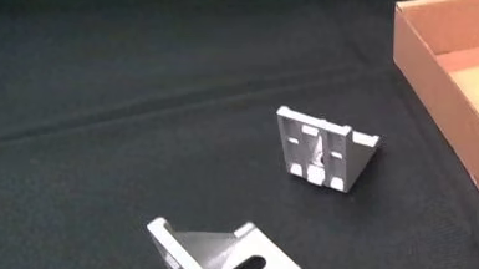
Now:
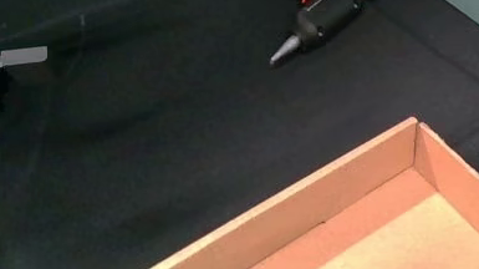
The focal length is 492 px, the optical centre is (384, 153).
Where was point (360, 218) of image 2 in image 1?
out of view
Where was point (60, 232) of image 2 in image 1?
[370, 1]
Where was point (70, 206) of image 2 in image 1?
out of view
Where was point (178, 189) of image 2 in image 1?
out of view
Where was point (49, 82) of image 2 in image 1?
out of view
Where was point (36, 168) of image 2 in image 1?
out of view
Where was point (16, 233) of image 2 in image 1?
out of view
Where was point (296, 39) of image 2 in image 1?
out of view
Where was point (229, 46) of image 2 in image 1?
out of view
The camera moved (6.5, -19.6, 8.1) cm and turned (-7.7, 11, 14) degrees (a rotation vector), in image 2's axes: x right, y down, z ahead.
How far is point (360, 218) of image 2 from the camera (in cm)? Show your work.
Same point in image 1: out of view, so can't triangulate
Estimated depth ~ 27.8 cm
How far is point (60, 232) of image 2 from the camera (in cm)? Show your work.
Same point in image 1: (370, 1)
Lens distortion: small
Without the rotation = (370, 1) rotated by (7.7, -11, -14) degrees = (223, -60)
Disparity in y = -60 - 232 = -292 px
Pixels from centre = -60 - 153 = -213 px
Depth = (focal length * move down - pixels from centre * move ahead) / disparity = (492 * (-19.6) - (-213) * 8.1) / (-292) = (-9643.2 - (-1725.3)) / (-292) = -7917.9 / (-292) = 27.1 cm
